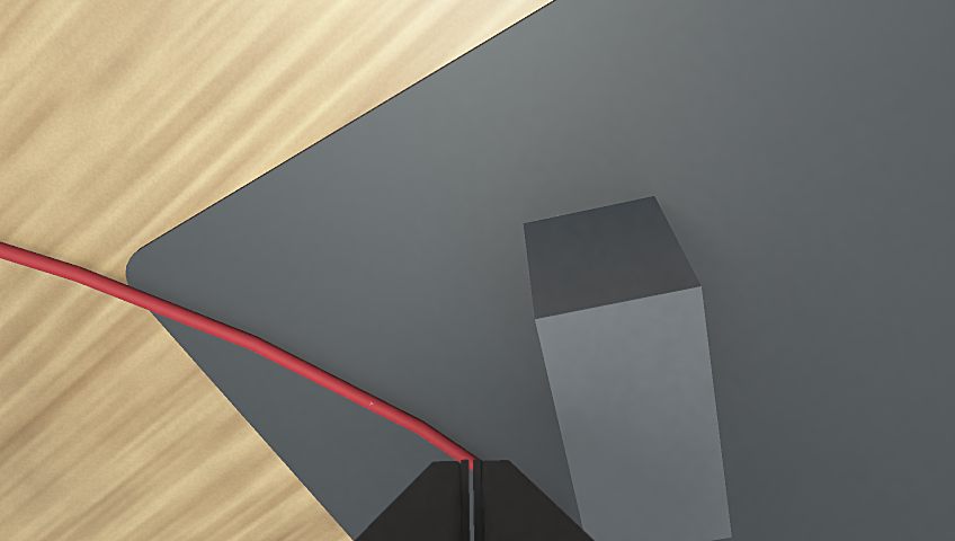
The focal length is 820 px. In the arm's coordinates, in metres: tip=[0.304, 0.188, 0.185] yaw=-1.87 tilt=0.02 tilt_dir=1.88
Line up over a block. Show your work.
Block: at (630, 373)
Where the gripper would land: (473, 242)
Error right in the picture ≈ 0.032 m
Error up in the picture ≈ -0.008 m
Picture right, in the arm's axes = (cos(yaw), sin(yaw)) = (cos(-1.87), sin(-1.87)) = (-0.295, -0.956)
Picture up, in the arm's axes = (-sin(yaw), cos(yaw)) = (0.956, -0.295)
Move = error right · picture right + error up · picture up = 0.032 · (-0.295, -0.956) + (-0.008) · (0.956, -0.295) = (-0.017, -0.028) m
New position = tip + move = (0.304, 0.188) + (-0.017, -0.028) = (0.287, 0.160) m
Distance to move = √((-0.017)² + (-0.028)²) = 0.033 m
Lined up already (within 0.02 m)? 0.033 ≥ 0.02, so no
